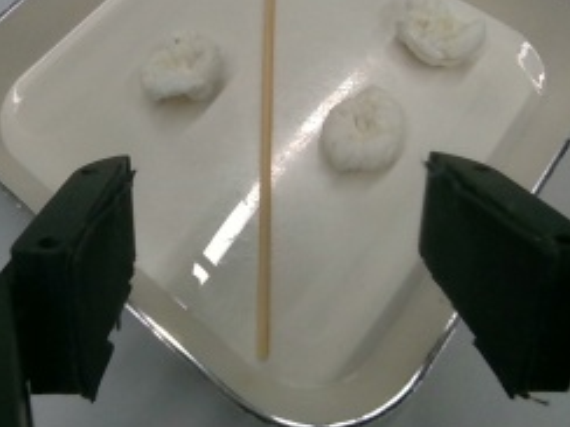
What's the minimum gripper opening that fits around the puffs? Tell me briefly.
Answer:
In reality, the puffs is 2.3 centimetres wide.
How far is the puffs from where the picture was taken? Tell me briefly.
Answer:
The estimated depth of the puffs from the camera is 14.3 centimetres.
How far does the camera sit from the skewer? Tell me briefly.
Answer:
The distance from the camera to the skewer is 15.2 centimetres.
